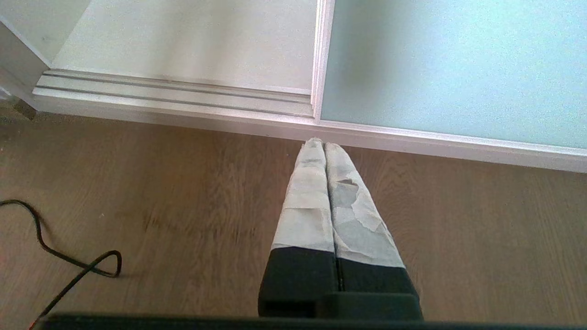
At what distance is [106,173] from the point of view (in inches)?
28.93

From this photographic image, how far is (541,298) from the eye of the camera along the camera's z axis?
2.061ft

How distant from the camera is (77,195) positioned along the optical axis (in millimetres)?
710

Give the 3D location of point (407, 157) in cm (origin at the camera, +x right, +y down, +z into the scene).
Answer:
(28.4, -2.1, 76.0)

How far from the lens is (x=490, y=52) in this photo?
1.556 feet

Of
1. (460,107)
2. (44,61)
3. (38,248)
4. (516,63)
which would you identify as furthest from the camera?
(44,61)

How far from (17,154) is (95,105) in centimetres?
23.7

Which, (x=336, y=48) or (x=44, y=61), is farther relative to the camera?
(x=44, y=61)

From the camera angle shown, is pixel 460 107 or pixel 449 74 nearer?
pixel 449 74

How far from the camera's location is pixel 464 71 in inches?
20.24

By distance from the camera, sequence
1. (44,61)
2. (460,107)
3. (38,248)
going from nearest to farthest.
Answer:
(460,107), (38,248), (44,61)

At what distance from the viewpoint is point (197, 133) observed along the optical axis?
785 mm

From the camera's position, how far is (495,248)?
0.671 metres

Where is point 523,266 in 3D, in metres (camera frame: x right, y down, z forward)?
(0.507, 0.225, 0.655)

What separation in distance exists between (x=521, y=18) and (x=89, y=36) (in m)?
1.006

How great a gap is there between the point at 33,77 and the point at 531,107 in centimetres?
116.5

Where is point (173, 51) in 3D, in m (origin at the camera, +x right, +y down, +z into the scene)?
(-0.338, -0.313, 0.800)

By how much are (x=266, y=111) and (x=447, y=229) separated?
516 millimetres

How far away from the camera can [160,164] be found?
74.8 cm

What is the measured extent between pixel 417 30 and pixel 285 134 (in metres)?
0.397

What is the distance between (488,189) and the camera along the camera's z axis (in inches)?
28.60

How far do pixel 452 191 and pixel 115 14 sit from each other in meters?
1.057

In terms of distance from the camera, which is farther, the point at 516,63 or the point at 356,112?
the point at 356,112
